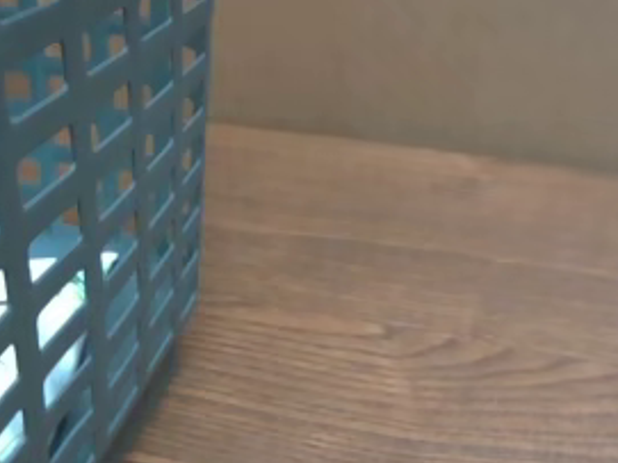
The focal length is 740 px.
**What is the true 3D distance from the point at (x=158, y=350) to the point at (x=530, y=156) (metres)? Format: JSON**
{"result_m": 0.410}

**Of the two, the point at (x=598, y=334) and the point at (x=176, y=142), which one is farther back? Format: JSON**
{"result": "point at (x=598, y=334)"}

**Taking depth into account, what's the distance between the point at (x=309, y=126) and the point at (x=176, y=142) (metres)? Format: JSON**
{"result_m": 0.393}

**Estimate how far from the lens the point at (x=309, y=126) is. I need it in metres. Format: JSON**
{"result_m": 0.673}

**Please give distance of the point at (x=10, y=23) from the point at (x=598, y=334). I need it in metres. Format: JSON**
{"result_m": 0.344}

